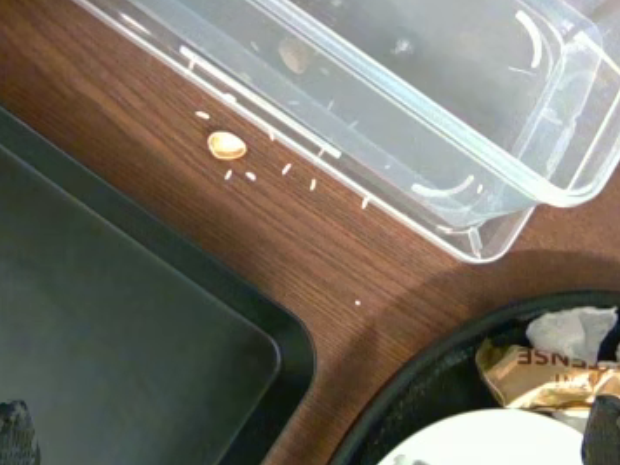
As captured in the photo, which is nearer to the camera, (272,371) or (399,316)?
(272,371)

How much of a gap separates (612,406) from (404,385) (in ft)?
0.654

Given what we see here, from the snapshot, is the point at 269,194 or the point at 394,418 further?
the point at 269,194

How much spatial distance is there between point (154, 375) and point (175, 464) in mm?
43

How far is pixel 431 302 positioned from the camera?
314 mm

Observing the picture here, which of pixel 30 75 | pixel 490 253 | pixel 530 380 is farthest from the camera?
pixel 490 253

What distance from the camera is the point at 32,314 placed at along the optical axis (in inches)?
10.59

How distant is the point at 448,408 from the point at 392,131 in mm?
150

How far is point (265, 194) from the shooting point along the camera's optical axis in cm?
30.8

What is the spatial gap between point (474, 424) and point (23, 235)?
9.42 inches

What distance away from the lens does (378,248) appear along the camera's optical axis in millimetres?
314

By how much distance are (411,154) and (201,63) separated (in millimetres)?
126

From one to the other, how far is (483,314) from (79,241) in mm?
219

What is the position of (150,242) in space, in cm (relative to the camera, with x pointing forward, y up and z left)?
(28.3, -0.5, 7.9)

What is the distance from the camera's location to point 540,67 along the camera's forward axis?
0.361 metres

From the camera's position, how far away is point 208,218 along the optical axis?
298 mm

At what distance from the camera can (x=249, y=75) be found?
0.312m

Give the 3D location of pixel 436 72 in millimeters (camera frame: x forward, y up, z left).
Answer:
(345, 98, -77)

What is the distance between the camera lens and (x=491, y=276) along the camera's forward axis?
325 mm

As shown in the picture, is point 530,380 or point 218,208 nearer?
point 530,380

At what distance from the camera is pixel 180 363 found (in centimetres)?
27.9

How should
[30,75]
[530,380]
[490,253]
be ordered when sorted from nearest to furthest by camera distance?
[530,380], [30,75], [490,253]

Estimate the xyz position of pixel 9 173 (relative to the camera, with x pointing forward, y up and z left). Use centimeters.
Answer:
(28.0, 2.9, 14.8)
